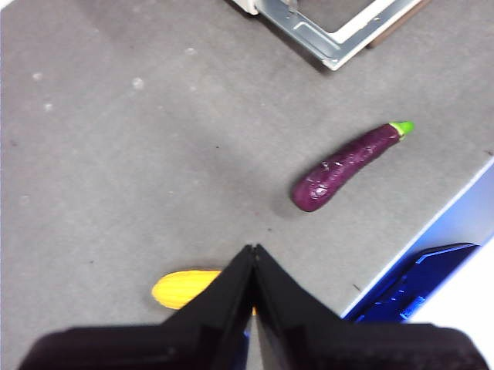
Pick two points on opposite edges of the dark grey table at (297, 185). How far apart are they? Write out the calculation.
Real size ≈ 62.0 cm
Edges: (5, 185), (464, 185)
Apparent size = 464 - 5 = 459 px
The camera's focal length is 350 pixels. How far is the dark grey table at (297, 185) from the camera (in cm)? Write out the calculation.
Depth = focal length * real size / apparent size = 350 * 62.0 / 459 = 47.3 cm
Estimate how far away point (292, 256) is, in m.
0.408
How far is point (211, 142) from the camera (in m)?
0.480
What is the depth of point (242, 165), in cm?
45.9
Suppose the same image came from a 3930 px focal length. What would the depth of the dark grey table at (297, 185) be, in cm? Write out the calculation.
Depth = focal length * real size / apparent size = 3930 * 62.0 / 459 = 530.8 cm
